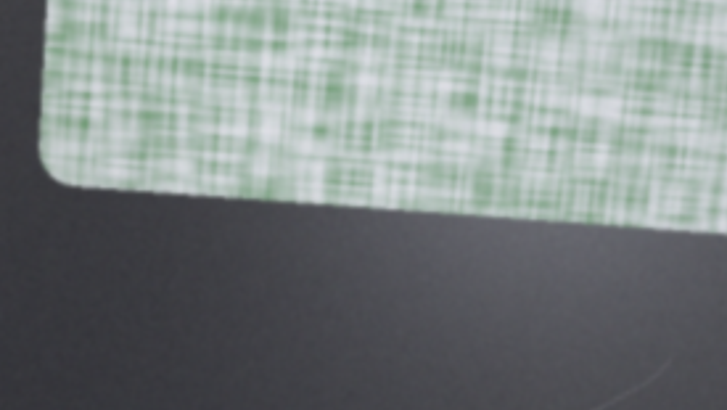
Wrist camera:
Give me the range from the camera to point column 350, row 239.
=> 331 millimetres
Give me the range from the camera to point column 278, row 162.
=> 323 millimetres
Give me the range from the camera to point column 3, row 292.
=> 320 millimetres
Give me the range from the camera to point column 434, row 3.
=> 319 millimetres
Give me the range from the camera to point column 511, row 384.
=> 347 millimetres
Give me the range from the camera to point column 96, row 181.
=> 317 millimetres
